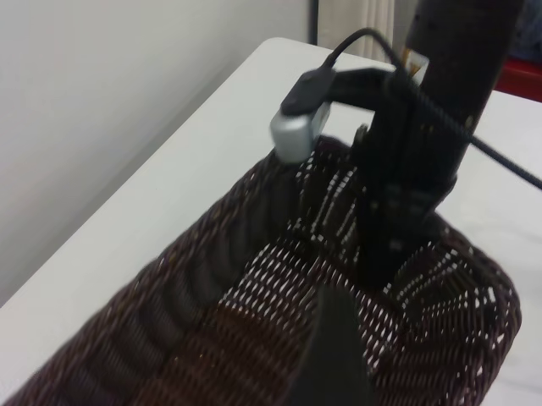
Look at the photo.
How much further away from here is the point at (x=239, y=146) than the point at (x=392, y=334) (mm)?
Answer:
241
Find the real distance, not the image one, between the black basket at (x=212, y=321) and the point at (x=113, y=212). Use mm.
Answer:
248
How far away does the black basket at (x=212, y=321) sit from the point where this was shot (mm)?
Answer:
515
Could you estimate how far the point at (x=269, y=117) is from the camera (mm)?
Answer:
779
